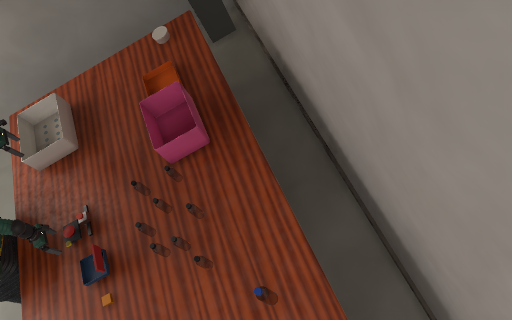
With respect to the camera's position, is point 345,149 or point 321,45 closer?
point 321,45

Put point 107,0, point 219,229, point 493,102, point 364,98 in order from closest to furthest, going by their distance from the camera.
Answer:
point 493,102, point 364,98, point 219,229, point 107,0

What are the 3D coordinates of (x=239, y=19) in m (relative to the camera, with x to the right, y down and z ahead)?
(-0.143, -1.217, 3.495)

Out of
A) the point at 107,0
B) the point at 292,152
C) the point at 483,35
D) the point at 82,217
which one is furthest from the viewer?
the point at 107,0

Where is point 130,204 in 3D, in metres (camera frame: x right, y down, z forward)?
(-0.633, 0.224, 2.034)

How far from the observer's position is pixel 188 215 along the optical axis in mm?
1899

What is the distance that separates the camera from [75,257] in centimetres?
199.7

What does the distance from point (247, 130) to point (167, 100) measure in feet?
1.625

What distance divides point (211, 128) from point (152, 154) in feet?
1.141

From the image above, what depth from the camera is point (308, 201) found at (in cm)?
255.3

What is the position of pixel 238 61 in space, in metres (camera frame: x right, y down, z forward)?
(-0.142, -0.801, 3.279)

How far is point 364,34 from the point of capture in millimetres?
811

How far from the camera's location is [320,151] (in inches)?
105.59

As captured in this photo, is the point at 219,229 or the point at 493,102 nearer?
the point at 493,102

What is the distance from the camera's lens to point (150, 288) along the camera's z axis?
179.4 centimetres

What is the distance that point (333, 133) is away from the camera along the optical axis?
79.31 inches

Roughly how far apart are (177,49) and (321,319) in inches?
67.92

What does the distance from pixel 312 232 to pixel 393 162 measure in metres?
1.385

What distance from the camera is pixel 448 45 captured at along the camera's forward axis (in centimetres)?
52.5

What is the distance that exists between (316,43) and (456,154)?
2.356ft

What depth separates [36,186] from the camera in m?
2.302

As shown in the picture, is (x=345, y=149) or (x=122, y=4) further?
(x=122, y=4)

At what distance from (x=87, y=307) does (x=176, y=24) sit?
1.703 metres
